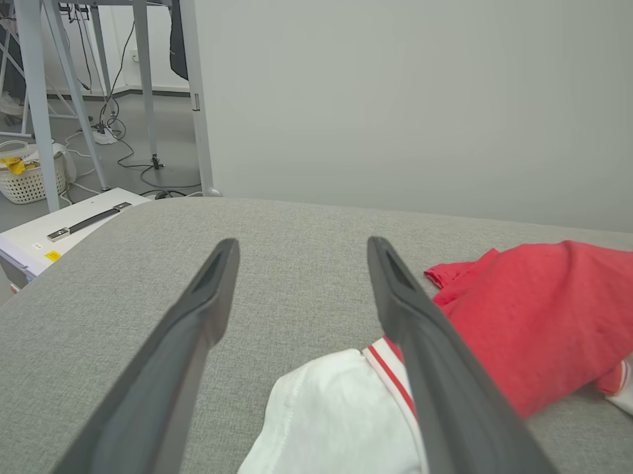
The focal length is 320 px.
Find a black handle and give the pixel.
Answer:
(90, 221)

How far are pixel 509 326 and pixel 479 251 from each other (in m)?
0.171

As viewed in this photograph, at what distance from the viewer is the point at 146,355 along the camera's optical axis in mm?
66

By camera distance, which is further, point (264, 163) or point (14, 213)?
point (14, 213)

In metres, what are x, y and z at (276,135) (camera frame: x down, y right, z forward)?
(-0.197, -0.078, 0.615)

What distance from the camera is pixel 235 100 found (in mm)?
588

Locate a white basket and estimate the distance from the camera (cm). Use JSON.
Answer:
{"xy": [28, 178], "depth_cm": 93.6}

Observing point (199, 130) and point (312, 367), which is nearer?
point (312, 367)

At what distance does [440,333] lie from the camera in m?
0.075

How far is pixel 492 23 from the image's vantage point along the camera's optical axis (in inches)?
18.86

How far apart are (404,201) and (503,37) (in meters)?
0.304

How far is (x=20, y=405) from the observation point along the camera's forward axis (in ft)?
0.605

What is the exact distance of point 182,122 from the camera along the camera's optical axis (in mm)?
1917

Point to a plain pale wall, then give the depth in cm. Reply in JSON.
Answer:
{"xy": [429, 99], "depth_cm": 54.7}

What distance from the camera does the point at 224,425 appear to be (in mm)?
190

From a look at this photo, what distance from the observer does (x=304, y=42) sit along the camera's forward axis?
1.715ft

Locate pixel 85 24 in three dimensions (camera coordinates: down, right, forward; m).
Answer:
(-1.260, -1.357, 1.696)

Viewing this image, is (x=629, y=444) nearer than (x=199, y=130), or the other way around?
(x=629, y=444)

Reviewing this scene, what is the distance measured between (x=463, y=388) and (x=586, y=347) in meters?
0.198

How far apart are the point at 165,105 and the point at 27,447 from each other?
2589 mm
